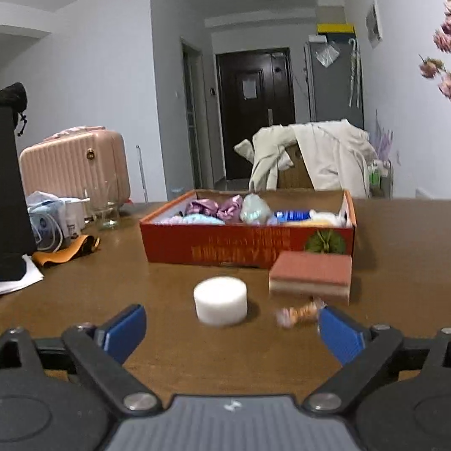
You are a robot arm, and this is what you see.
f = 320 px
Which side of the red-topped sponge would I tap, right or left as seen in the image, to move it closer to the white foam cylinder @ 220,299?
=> right
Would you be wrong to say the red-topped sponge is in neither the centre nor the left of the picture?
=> no
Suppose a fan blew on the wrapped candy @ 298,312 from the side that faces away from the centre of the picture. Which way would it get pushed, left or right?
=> left
